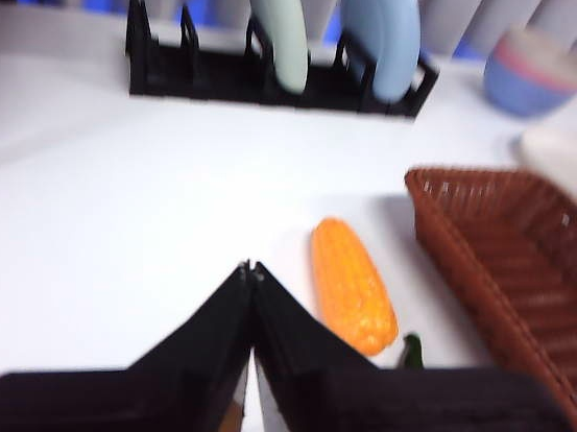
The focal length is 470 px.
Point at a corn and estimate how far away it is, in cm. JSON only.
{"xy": [353, 285], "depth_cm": 35.2}
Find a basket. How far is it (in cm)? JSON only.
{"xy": [494, 245], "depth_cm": 48.1}
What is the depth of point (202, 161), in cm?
48.9
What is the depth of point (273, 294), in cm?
10.7
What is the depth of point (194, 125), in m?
0.533
